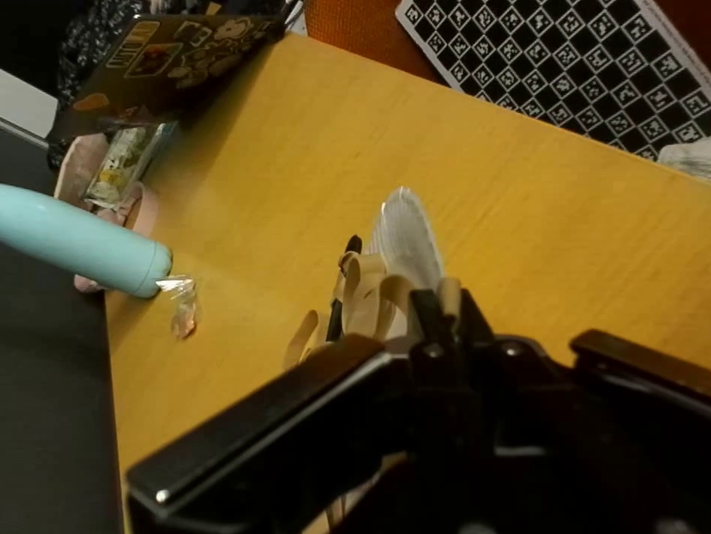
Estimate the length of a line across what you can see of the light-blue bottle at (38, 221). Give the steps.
True size ≈ 6.3 cm
Edge pixels: (26, 253), (49, 196)
Size in the image = √((49 - 26)² + (253 - 196)²) = 61 px
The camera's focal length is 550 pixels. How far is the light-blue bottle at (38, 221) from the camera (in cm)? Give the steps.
Depth = focal length · true size / size in the image = 550 · 6.3 / 61 = 56.8 cm
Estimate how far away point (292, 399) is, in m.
0.107
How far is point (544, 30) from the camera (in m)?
0.496
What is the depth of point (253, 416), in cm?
10.2
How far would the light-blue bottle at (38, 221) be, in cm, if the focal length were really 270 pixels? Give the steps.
Depth = focal length · true size / size in the image = 270 · 6.3 / 61 = 27.9 cm
